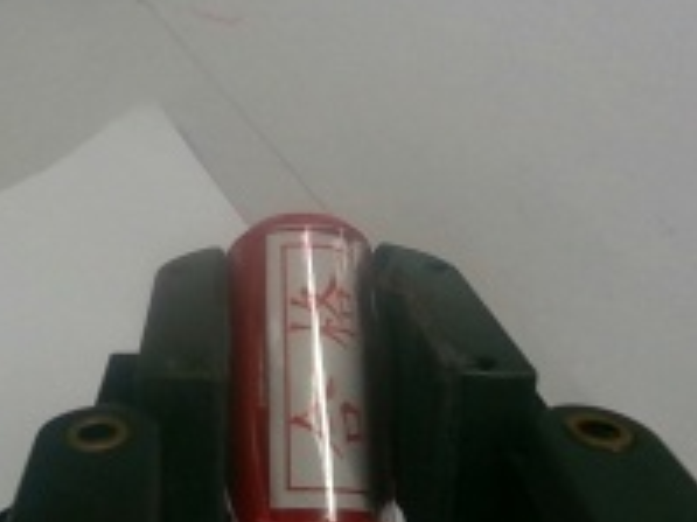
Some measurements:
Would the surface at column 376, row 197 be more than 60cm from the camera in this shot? no
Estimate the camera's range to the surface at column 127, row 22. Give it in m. 0.287m
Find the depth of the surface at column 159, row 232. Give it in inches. 9.0in
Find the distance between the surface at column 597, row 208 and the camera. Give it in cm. 25.8cm
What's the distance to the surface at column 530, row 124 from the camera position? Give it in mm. 277mm
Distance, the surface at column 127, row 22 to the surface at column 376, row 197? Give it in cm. 12.4cm
